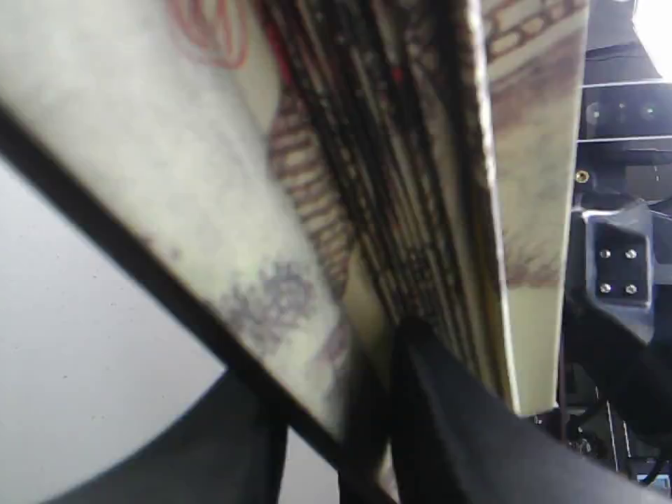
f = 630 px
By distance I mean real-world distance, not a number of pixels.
[request] How far apart, point to point, are the spot at pixel <371, 375> and the spot at pixel <256, 378>?
[reply] 0.030 m
[request] whats closer to the camera the spot at pixel <256, 378> or the spot at pixel <50, 410>
[reply] the spot at pixel <256, 378>
[request] Roughly how far is the spot at pixel <113, 322> from the spot at pixel <275, 390> in the actual scene?
[reply] 0.339 m
[request] Where along the depth axis is the spot at pixel <275, 390>, counting from the camera?
[reply] 0.085 m
[request] Tell me if the spot at pixel <19, 271> is beyond 0.6 m from the camera.
[reply] no
[request] Where along the depth axis is the spot at pixel <371, 375>, counting from the camera?
[reply] 0.107 m
[request] From this vantage point, how far off is the spot at pixel <230, 481>?
[reply] 0.067 m
[request] Distance from camera to the spot at pixel <113, 322>: does it exceed 0.2 m?
[reply] yes
